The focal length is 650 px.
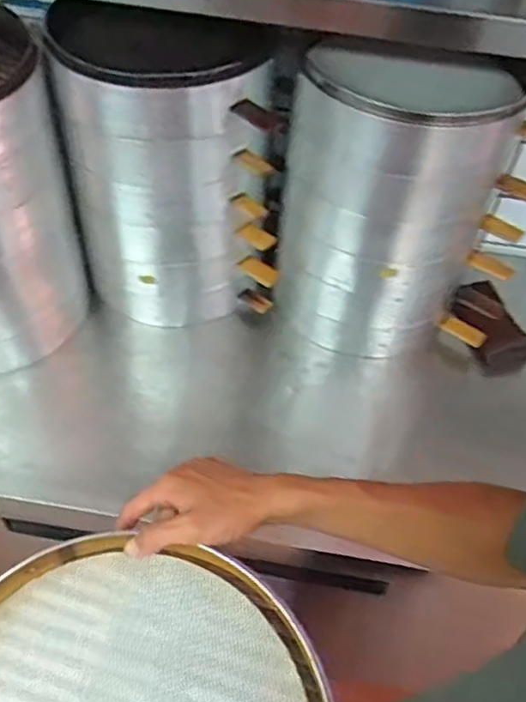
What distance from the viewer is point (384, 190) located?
0.745m

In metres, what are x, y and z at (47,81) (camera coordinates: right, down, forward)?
(-0.249, -0.312, 0.744)

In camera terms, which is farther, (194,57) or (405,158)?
(194,57)

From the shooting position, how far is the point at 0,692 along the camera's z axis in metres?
0.457

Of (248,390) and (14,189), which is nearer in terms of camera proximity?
(14,189)

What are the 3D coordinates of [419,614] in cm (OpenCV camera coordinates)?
(24.3, 40.9, 102.0)

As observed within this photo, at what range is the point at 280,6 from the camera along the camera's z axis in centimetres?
61.7

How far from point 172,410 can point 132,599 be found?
0.437 m

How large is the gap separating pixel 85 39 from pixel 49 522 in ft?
2.065

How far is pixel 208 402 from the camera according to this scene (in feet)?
3.037

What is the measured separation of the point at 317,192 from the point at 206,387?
32.1 centimetres

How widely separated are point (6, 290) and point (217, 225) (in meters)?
0.301

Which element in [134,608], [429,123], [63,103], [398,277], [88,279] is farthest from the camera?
[88,279]

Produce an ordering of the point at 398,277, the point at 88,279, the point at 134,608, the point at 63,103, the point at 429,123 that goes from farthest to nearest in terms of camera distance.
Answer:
the point at 88,279 > the point at 398,277 > the point at 63,103 > the point at 429,123 > the point at 134,608

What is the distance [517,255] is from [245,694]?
92.1 centimetres

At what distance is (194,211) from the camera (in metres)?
0.871

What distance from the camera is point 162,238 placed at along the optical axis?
85.8 cm

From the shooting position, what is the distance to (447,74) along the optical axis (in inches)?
32.27

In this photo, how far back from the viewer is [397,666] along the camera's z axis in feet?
3.342

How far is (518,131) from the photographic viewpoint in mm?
749

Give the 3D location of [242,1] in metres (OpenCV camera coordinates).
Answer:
(-0.020, -0.336, 0.617)

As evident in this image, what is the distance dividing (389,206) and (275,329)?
1.029ft

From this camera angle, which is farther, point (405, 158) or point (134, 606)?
point (405, 158)
